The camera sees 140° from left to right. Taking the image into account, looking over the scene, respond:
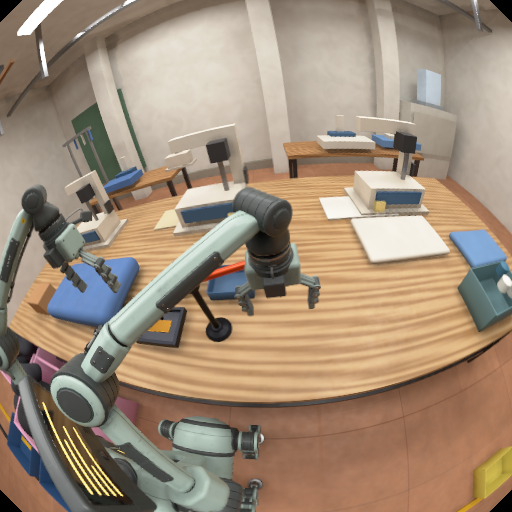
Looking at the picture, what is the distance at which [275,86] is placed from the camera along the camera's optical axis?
2627mm

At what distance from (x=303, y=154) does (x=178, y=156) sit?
167.9 centimetres

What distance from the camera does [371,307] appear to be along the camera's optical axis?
2.402 ft

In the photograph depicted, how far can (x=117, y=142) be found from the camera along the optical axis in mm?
3187

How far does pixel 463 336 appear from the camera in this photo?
510 millimetres

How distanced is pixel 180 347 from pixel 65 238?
0.623m

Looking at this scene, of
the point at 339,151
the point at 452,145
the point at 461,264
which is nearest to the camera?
the point at 461,264

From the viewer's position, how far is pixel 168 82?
2793 mm

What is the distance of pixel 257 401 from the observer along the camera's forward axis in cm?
55.9

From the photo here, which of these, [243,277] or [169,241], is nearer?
[243,277]

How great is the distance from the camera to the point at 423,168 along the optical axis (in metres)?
2.989

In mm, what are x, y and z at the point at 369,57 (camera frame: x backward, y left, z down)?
(-2234, -2150, -3761)

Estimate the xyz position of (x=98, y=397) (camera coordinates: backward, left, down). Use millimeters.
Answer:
(-151, 180, 162)

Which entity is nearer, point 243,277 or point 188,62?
point 243,277

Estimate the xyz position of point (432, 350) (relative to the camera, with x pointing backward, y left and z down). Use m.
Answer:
(-0.529, -0.665, 0.356)

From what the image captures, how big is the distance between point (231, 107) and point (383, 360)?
4.256m

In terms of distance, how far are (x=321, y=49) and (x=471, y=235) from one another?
3899mm

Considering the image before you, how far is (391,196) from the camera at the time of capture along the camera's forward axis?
106.0 cm

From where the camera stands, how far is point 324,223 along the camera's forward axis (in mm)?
1164

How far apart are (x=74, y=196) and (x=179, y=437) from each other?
600.2 cm

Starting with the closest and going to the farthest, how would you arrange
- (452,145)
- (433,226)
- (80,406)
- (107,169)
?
(80,406) → (433,226) → (452,145) → (107,169)

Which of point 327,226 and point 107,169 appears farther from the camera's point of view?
point 107,169

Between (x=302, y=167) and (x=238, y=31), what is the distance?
120.26 inches
